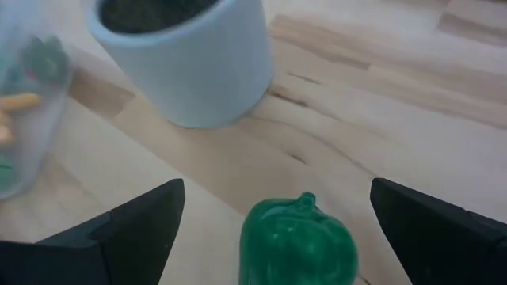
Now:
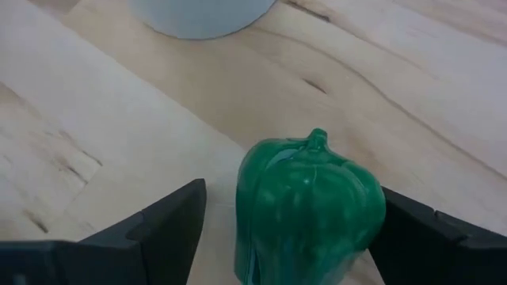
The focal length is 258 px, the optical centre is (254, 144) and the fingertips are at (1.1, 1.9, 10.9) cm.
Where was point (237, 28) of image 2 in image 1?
[235, 117]
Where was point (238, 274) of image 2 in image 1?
out of view
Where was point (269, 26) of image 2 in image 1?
[260, 114]
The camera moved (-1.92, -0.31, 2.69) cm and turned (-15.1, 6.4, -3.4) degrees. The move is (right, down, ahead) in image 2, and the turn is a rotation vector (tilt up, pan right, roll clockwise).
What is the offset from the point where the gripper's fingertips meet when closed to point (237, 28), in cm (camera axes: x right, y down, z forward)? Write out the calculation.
Match in image 1: (235, 117)
Lens distortion: small
With the camera's turn undone = (235, 117) rotated by (15.1, -6.4, 3.4) degrees = (207, 41)
Disparity in x = 207 − 237 = -30 px
Pixels from centre = 207 − 254 = -47 px
Depth = (focal length × move right − pixels from centre × move ahead) / disparity = (258 × (-1.92) − (-47) × 2.69) / (-30) = (-495.36 − (-126.43)) / (-30) = -368.93 / (-30) = 12.3 cm
Right of the camera = (x − centre x) × depth / focal length = (237 − 254) × 12.3 / 258 = -0.8 cm
Down from the camera = (y − centre y) × depth / focal length = (28 − 144) × 12.3 / 258 = -5.5 cm
From the fingertips = (right, down, depth) − fingertips = (-0.8, -5.5, 12.3) − (1.1, 1.9, 10.9) = (-1.9, -7.4, 1.4) cm
Is that point where the fingertips would close? no
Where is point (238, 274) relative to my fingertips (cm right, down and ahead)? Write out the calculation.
Match in image 1: out of view, so can't triangulate
Estimated depth ≈ 9.2 cm
Right of the camera = (x − centre x) × depth / focal length = (238 − 254) × 9.2 / 258 = -0.6 cm
Down from the camera = (y − centre y) × depth / focal length = (274 − 144) × 9.2 / 258 = 4.6 cm
From the fingertips = (right, down, depth) − fingertips = (-0.6, 4.6, 9.2) − (1.1, 1.9, 10.9) = (-1.7, 2.7, -1.7) cm
Is that point where the fingertips would close? no
